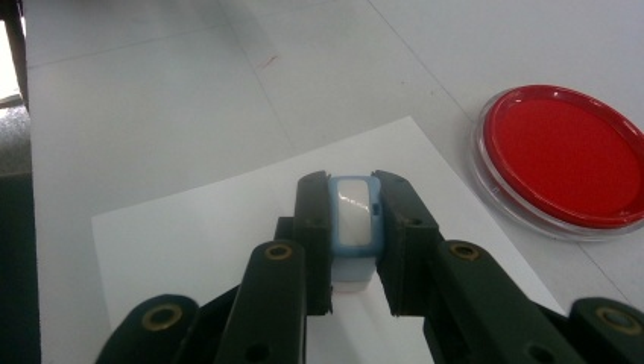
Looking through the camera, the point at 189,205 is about 136 mm away.
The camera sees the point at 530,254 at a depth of 135 mm.
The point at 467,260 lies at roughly 66 mm from the camera.
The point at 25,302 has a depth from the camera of 122 mm.
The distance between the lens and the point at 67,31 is 184 mm.
